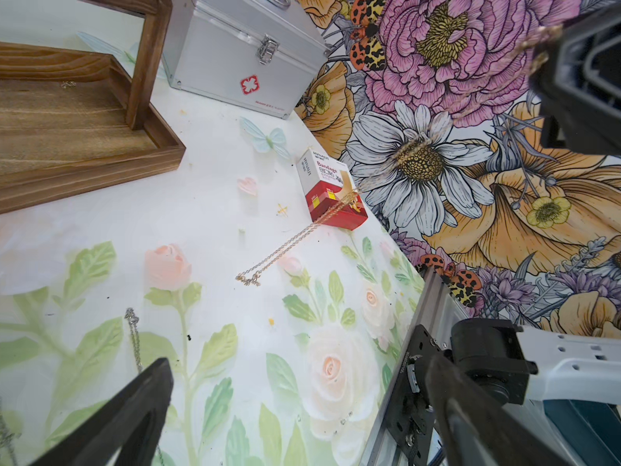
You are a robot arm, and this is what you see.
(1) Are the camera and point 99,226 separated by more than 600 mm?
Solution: Nope.
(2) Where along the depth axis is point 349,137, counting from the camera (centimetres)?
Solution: It's about 67.5 cm away.
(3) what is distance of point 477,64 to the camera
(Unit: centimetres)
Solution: 49.8 cm.
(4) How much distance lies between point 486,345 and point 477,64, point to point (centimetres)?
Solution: Close to 47.5 cm.
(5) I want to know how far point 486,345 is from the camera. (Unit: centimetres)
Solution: 31.4 cm, roughly.
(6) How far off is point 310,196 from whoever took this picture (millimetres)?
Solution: The depth is 473 mm.
